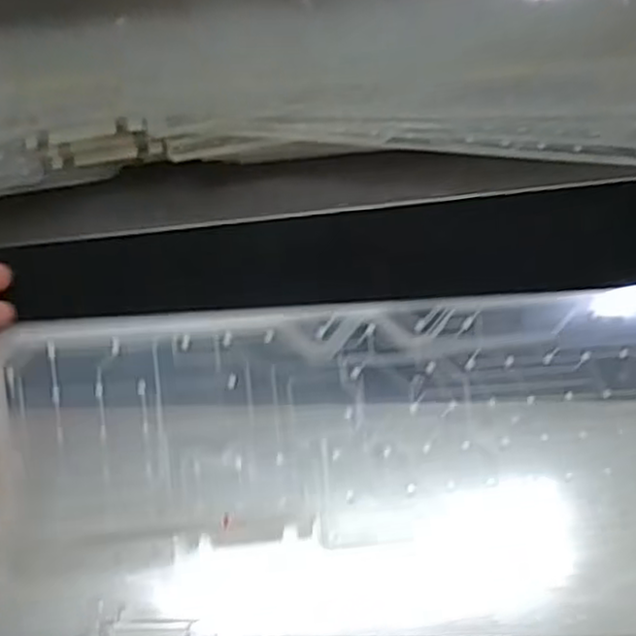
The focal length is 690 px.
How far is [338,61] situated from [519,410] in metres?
0.210

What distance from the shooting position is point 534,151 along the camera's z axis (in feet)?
1.221

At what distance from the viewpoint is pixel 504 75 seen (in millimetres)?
399

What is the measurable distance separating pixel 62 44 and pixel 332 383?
0.819 feet

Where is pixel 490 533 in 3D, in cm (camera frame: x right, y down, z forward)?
(8.0, 10.0, 30.0)

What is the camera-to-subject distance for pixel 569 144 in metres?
0.370

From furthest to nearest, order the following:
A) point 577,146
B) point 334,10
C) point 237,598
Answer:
point 334,10
point 577,146
point 237,598

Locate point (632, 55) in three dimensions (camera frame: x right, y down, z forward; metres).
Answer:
(0.172, -0.137, 0.388)

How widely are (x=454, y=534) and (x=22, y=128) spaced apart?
11.61 inches

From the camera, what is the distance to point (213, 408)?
0.325 metres

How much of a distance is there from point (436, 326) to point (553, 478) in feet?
0.297

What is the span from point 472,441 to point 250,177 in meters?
0.213

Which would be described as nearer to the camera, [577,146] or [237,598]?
[237,598]

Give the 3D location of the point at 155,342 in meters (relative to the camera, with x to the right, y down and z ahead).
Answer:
(-0.071, 0.015, 0.331)

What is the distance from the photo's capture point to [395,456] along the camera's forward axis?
316 millimetres

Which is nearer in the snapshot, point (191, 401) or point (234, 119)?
point (191, 401)

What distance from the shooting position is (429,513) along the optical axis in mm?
307

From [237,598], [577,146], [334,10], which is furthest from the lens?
[334,10]

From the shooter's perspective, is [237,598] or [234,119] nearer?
[237,598]

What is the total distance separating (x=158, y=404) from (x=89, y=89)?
17.9cm

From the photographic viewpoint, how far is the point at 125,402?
12.90 inches

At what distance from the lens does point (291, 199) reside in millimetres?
444

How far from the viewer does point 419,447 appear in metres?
0.317
